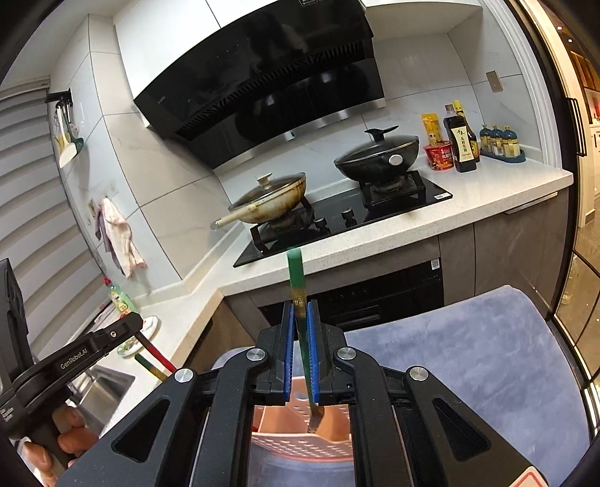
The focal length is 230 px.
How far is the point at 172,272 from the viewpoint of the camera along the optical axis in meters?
0.738

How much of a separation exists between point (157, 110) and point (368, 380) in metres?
1.019

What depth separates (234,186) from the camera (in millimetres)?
1165

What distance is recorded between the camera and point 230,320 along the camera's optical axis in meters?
0.739

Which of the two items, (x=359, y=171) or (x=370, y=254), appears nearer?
(x=370, y=254)

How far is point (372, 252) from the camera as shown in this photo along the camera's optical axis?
58.0cm

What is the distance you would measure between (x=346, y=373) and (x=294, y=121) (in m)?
1.024

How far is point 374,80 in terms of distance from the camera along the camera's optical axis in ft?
2.368

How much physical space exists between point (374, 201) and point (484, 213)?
37.8 centimetres

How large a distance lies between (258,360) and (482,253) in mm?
724

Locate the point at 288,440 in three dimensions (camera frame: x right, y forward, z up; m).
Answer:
(-0.012, 0.166, -0.178)

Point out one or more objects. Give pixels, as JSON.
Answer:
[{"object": "green utensil", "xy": [300, 330]}]

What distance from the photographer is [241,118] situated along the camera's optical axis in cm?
85.6

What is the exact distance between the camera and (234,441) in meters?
0.042

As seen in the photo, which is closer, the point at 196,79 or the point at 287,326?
the point at 287,326

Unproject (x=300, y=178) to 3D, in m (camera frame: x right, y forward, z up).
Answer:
(-0.002, 0.803, 0.263)

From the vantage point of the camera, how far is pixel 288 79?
72.0cm

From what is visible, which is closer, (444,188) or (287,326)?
(287,326)
